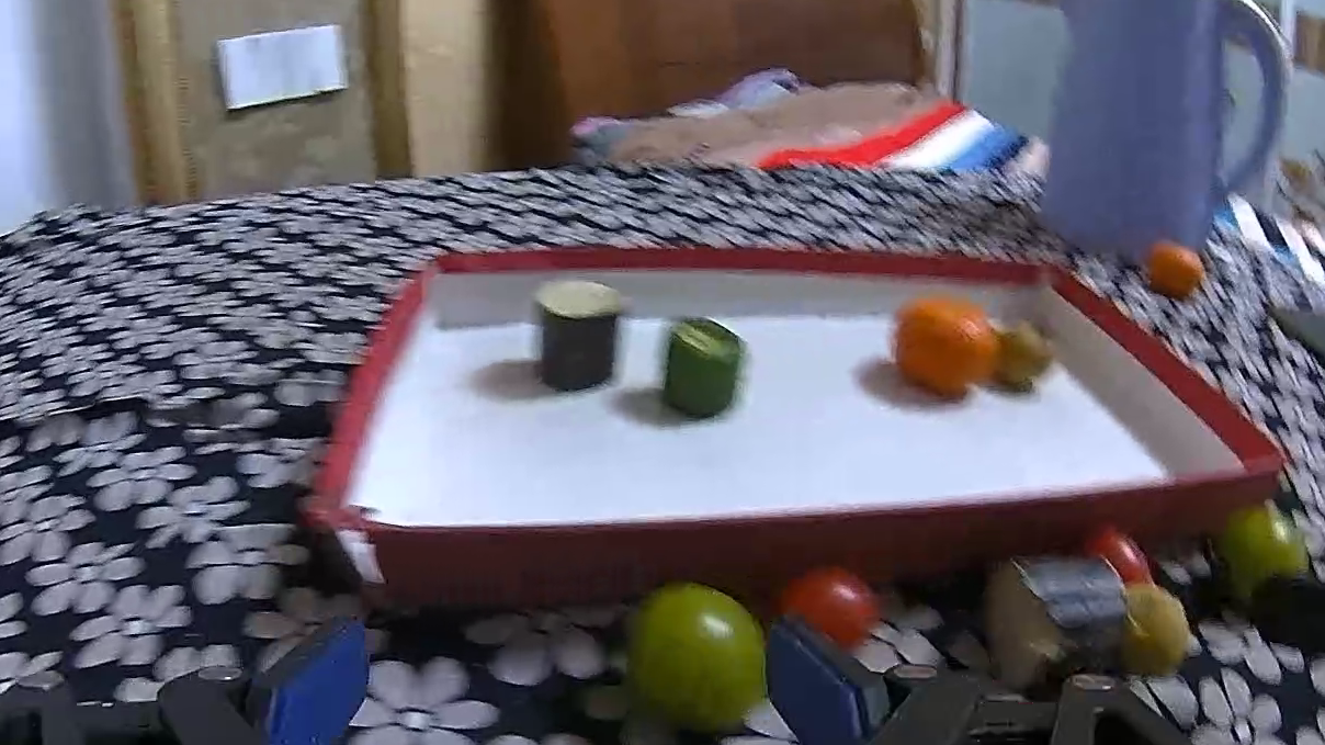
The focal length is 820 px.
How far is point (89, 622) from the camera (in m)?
0.208
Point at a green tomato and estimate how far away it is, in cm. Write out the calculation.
Position in the image: (695, 659)
Opposite edges: (695, 584), (695, 731)
Size in pixels = 731 - 584 = 147 px
True size: about 3.3 cm
Distance from the camera = focal length * true size / size in pixels = 820 * 3.3 / 147 = 18.4 cm
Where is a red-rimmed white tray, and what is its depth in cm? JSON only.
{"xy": [470, 481], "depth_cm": 26.8}
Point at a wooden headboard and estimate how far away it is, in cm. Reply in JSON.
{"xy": [622, 11], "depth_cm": 127.8}
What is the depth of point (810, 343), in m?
0.350
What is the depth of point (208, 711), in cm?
8.6
